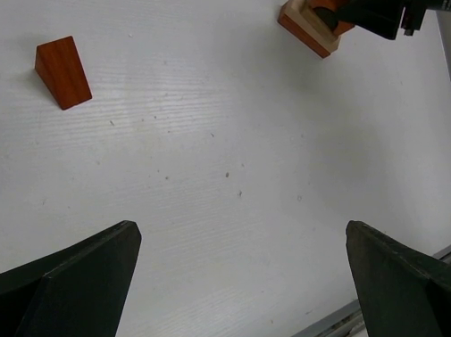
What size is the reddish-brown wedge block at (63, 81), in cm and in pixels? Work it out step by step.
True size ≈ 5.5 cm
Endpoints: (50, 42), (71, 106)
Apparent size = √((71 - 50)² + (106 - 42)²) = 67 px
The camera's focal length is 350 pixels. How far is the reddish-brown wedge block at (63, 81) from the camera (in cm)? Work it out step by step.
Depth = focal length × true size / apparent size = 350 × 5.5 / 67 = 28.7 cm
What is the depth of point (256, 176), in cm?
41.3
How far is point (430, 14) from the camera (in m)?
0.693
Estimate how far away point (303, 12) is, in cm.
44.0
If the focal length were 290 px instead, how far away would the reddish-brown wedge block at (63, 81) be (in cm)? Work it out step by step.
Depth = focal length × true size / apparent size = 290 × 5.5 / 67 = 23.8 cm
